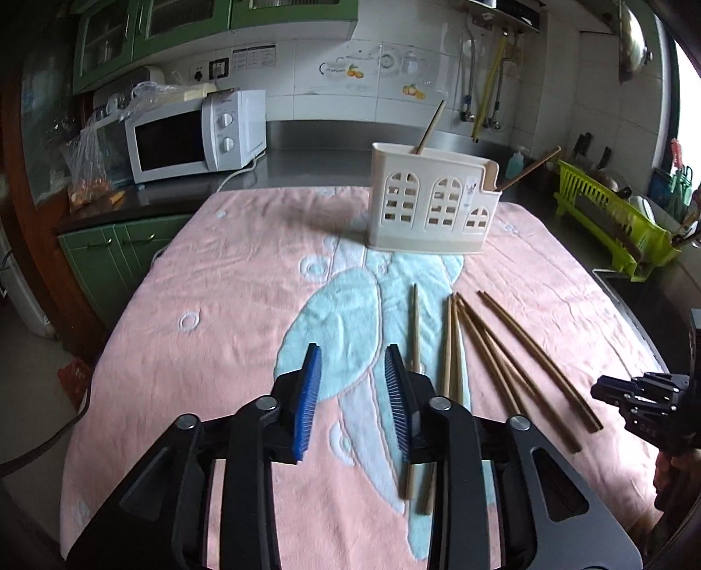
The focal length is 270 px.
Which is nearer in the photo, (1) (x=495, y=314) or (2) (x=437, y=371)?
(2) (x=437, y=371)

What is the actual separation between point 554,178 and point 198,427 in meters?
1.216

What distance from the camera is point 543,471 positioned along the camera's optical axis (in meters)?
0.046

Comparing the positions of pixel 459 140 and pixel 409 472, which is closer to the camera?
pixel 409 472

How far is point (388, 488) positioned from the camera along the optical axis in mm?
157

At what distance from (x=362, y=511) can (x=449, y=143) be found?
48.87 inches

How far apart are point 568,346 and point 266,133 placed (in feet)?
3.795

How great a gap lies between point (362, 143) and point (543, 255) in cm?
84.6

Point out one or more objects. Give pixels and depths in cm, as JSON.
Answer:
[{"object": "counter", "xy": [316, 164], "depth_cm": 79.2}, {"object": "holder", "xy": [432, 205], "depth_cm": 34.7}]

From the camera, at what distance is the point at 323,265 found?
0.355 metres

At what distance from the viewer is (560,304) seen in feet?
1.053

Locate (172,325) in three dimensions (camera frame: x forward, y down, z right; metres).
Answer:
(0.253, 0.047, -0.203)

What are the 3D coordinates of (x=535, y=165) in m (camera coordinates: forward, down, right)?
(0.293, -0.167, 0.259)

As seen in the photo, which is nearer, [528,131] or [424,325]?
[424,325]

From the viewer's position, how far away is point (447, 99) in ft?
2.961

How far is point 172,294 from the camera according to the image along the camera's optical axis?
289 millimetres

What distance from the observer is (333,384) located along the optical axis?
225 mm

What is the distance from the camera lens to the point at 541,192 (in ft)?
2.846
